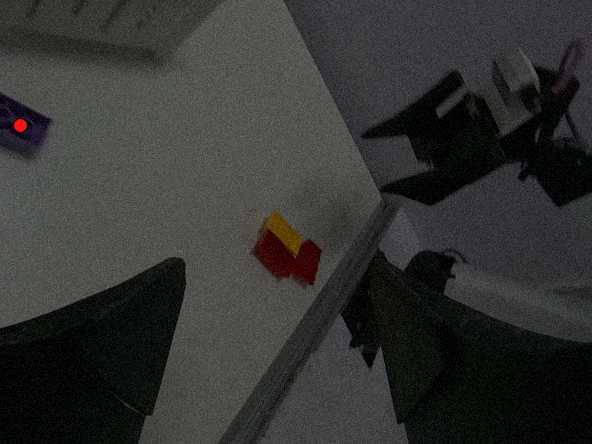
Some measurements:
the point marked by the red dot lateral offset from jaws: 21.8 cm left
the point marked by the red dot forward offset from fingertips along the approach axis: 16.9 cm
